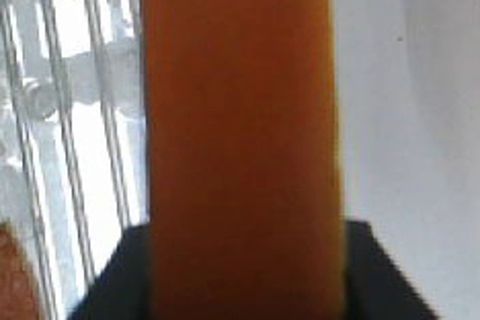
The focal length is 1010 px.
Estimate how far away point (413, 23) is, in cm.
25.9
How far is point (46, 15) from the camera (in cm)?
25.5
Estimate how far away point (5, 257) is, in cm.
25.7
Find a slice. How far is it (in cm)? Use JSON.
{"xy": [247, 232], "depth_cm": 8.9}
